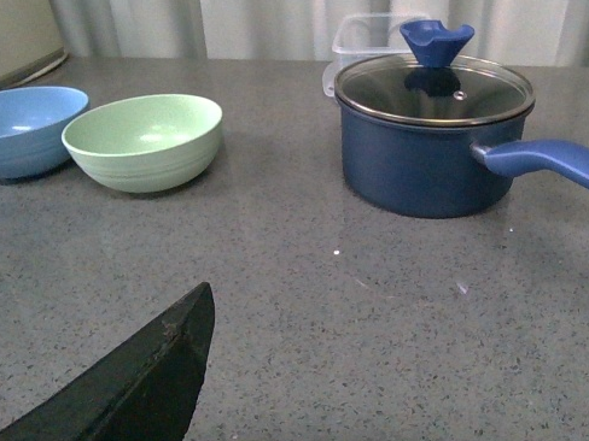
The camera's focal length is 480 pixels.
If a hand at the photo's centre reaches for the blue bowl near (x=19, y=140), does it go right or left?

left

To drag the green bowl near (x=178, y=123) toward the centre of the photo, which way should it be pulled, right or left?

right

